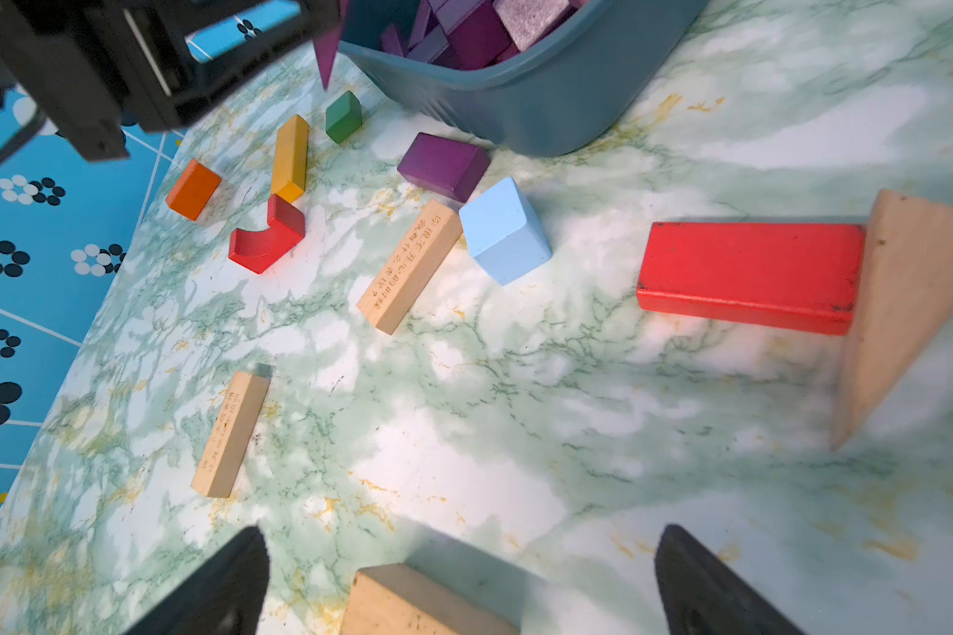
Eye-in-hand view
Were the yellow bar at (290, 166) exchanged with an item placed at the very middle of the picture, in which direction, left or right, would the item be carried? left
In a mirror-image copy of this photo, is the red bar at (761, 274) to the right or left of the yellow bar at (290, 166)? left
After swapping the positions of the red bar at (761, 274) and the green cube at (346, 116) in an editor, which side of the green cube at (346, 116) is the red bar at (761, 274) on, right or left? left
